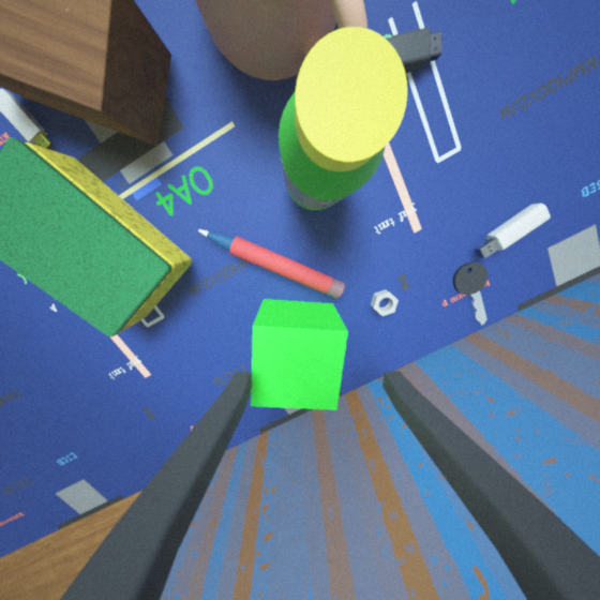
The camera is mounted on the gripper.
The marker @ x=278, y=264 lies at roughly 6.4 in from the camera.
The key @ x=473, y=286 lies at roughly 7.2 in from the camera.
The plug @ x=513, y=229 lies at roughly 6.4 in from the camera.
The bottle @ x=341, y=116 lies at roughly 2.6 in from the camera.
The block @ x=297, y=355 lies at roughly 5.4 in from the camera.
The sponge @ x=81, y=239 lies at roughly 5.2 in from the camera.
